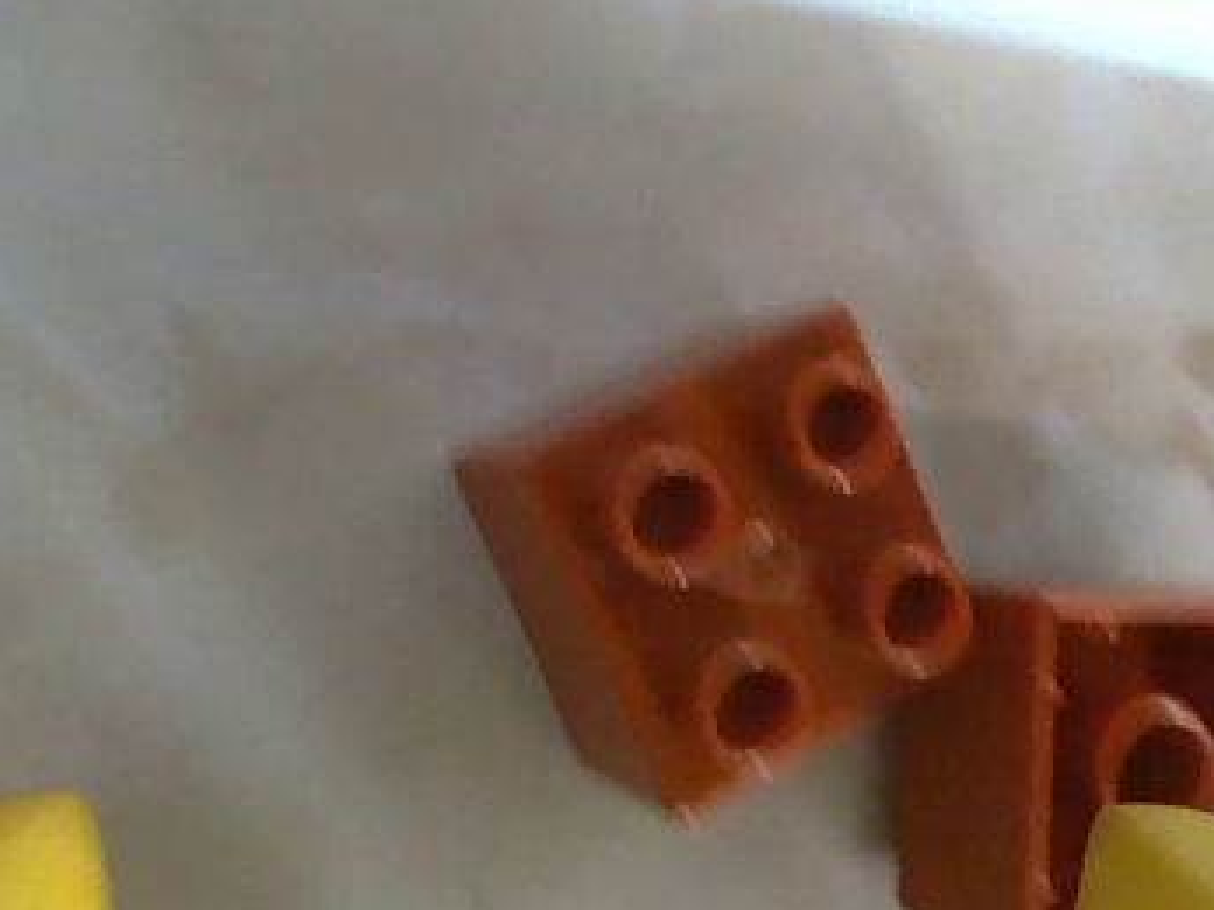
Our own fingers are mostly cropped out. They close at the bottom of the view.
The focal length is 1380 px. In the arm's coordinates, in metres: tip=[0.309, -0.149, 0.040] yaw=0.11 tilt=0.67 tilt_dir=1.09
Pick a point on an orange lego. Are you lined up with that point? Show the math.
Orange lego: pixel (725, 568)
Where the gripper would land, going straight down: (464, 790)
Offset right in the image: about 0.015 m
Offset up in the image: about 0.019 m
Image right, in the arm's axes = (cos(yaw), sin(yaw)) = (cos(0.11), sin(0.11)) = (0.994, 0.110)
Image up, in the arm's axes = (-sin(yaw), cos(yaw)) = (-0.110, 0.994)
Move = offset right * image right + offset up * image up = 0.015 * (0.994, 0.110) + 0.019 * (-0.110, 0.994) = (0.013, 0.021) m
New position = tip + move = (0.309, -0.149) + (0.013, 0.021) = (0.322, -0.128) m
Distance to move = sqrt(0.013^2 + 0.021^2) = 0.025 m
Lined up (within 0.02 m)? 0.025 >= 0.02, so no
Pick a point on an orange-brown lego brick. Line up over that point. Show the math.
Orange-brown lego brick: pixel (1089, 698)
Where the gripper would land, going straight down: (464, 790)
Offset right in the image: about 0.050 m
Offset up in the image: about 0.008 m
Image right, in the arm's axes = (cos(yaw), sin(yaw)) = (cos(0.11), sin(0.11)) = (0.994, 0.110)
Image up, in the arm's axes = (-sin(yaw), cos(yaw)) = (-0.110, 0.994)
Move = offset right * image right + offset up * image up = 0.050 * (0.994, 0.110) + 0.008 * (-0.110, 0.994) = (0.049, 0.013) m
New position = tip + move = (0.309, -0.149) + (0.049, 0.013) = (0.358, -0.136) m
Distance to move = sqrt(0.049^2 + 0.013^2) = 0.051 m
Already lined up (within 0.02 m)? 0.051 >= 0.02, so no
